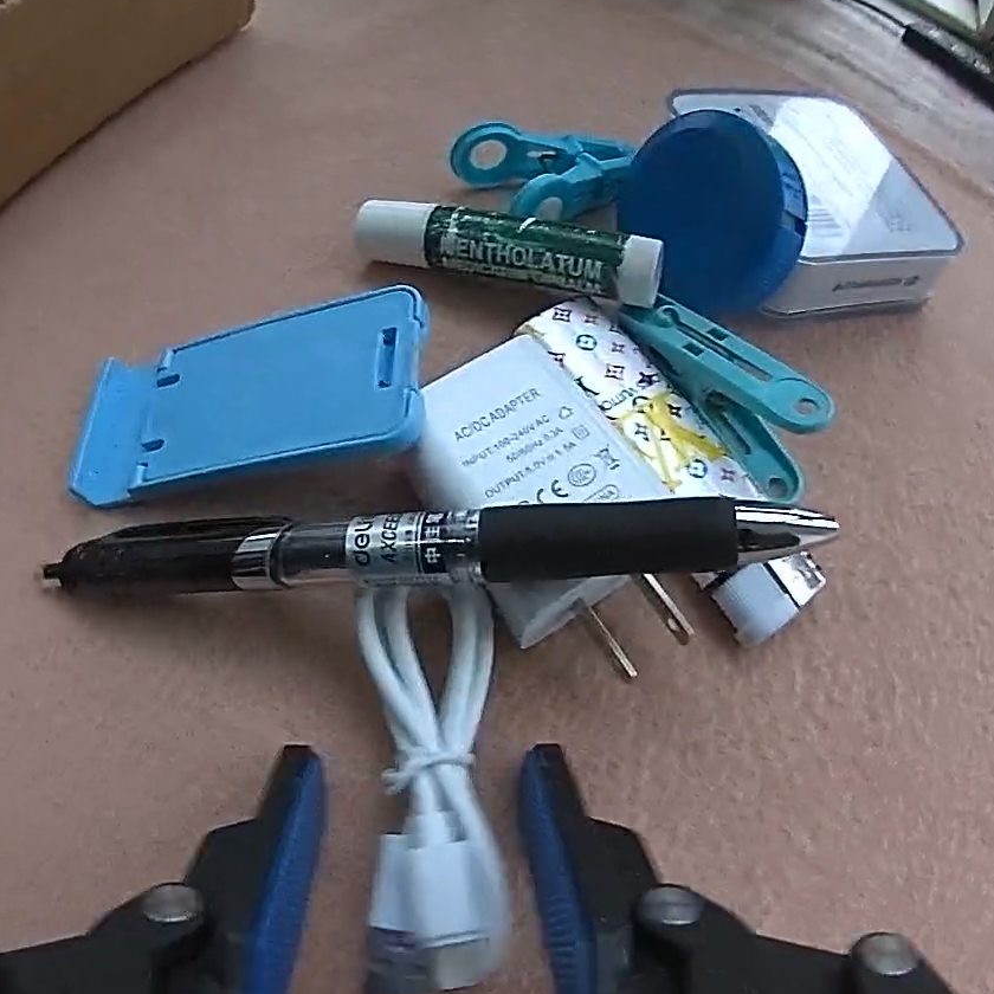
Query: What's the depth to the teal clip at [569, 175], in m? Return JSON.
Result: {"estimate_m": 0.156}
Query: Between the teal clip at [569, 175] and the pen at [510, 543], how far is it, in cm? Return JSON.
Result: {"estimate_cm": 10.8}
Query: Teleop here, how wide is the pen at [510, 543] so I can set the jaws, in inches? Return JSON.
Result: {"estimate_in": 0.4}
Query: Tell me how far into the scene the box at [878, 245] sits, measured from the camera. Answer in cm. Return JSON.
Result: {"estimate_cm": 13.7}
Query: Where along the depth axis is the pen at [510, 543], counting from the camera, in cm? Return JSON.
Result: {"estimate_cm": 10.7}
